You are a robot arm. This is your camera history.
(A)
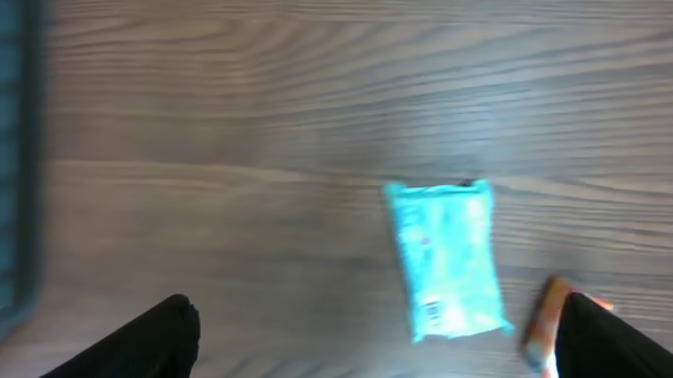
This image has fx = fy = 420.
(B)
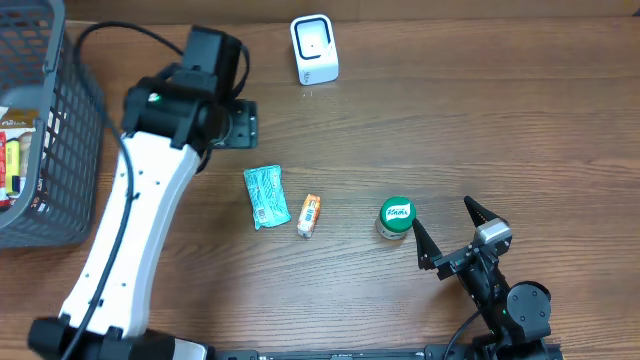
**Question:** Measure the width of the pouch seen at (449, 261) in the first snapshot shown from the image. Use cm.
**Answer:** 6.9 centimeters.

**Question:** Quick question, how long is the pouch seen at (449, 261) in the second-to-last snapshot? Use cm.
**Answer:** 11.9 centimeters.

